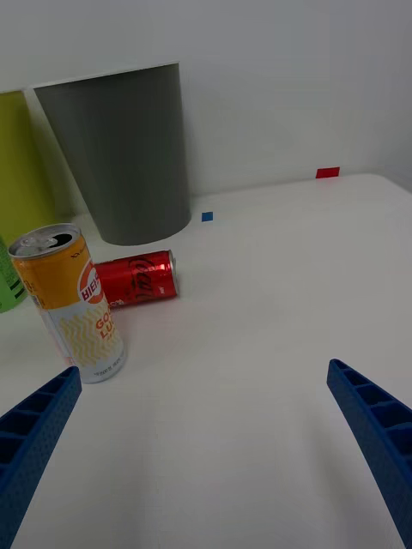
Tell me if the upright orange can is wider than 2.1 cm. yes
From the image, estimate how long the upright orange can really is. 13.9 cm
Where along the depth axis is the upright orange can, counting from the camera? 24.9 cm
